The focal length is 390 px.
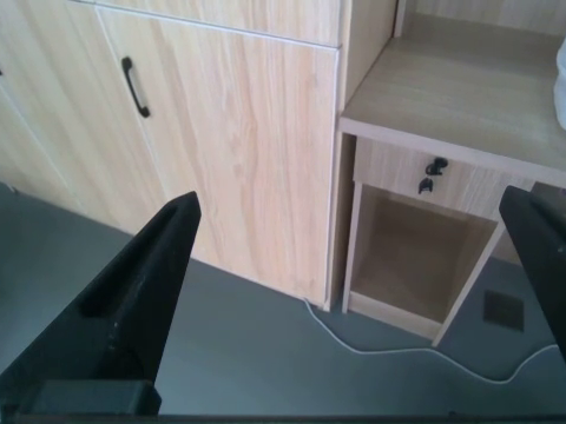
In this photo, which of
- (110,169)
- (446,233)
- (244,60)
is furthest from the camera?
(446,233)

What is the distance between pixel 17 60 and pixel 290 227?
0.64 meters

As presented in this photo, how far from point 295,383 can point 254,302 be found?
0.779 feet

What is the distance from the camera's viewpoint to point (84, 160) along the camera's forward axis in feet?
3.15

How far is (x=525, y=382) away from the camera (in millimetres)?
872

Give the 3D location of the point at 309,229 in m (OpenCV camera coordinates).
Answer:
(0.055, 0.035, 0.784)

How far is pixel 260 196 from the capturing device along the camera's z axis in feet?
2.55

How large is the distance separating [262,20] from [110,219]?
2.606ft

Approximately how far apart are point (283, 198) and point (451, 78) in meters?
0.37

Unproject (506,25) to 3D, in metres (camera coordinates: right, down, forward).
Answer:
(0.445, -0.372, 0.742)

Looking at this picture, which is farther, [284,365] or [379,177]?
[284,365]

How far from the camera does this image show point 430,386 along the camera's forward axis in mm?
884

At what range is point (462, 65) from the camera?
667 millimetres

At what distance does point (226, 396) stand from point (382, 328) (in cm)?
41.5

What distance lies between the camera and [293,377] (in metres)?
0.92

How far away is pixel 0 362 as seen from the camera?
0.98 metres

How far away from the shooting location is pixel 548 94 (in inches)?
23.73

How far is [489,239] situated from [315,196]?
0.32m

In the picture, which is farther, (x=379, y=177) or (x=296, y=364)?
(x=296, y=364)

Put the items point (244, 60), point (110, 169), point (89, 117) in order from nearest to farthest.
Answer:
point (244, 60), point (89, 117), point (110, 169)

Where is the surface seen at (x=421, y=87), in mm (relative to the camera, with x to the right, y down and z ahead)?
(229, -205, 625)

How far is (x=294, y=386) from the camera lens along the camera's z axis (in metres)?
0.90

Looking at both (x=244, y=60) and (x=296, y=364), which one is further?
(x=296, y=364)
